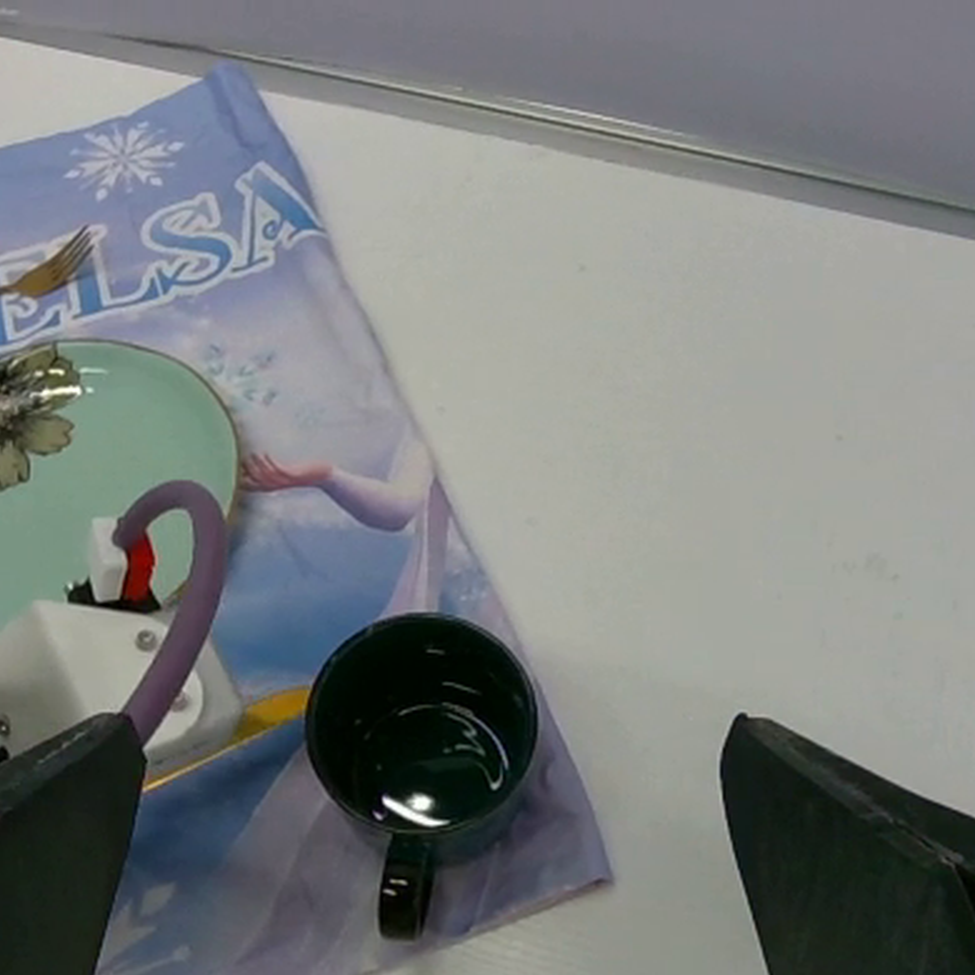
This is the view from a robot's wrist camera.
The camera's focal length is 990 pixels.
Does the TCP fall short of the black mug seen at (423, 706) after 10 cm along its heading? yes
